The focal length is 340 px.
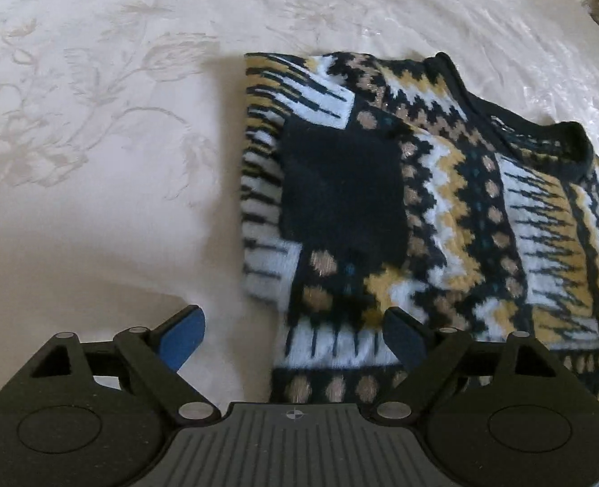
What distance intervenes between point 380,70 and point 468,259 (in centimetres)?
13.7

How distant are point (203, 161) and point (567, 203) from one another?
268 mm

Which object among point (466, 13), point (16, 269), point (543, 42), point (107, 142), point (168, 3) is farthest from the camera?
point (543, 42)

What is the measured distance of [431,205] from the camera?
0.17 metres

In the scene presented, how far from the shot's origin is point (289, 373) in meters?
0.13

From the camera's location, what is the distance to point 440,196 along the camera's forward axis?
0.17m

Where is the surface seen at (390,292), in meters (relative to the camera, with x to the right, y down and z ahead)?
(0.043, 0.023, 0.153)

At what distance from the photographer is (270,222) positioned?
0.15 metres

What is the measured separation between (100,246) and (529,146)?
0.32 m

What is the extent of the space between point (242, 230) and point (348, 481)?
0.12 meters

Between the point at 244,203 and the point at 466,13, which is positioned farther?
the point at 466,13

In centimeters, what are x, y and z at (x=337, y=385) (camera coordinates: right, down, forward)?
(1.7, 6.1, 13.5)

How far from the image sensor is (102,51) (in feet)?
0.58

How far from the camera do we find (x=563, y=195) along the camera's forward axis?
0.21 meters

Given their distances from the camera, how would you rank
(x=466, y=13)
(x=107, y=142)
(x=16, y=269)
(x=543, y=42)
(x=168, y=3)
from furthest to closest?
(x=543, y=42), (x=466, y=13), (x=168, y=3), (x=107, y=142), (x=16, y=269)

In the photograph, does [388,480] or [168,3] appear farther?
[168,3]

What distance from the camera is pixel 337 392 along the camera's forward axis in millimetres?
134

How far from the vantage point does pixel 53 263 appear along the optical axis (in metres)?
0.13

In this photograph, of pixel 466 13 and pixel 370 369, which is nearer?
pixel 370 369

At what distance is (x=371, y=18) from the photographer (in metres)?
0.25

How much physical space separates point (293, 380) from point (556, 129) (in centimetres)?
33.2

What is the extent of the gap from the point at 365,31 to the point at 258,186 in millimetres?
188

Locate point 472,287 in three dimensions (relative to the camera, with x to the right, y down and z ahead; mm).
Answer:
(92, 24, 160)
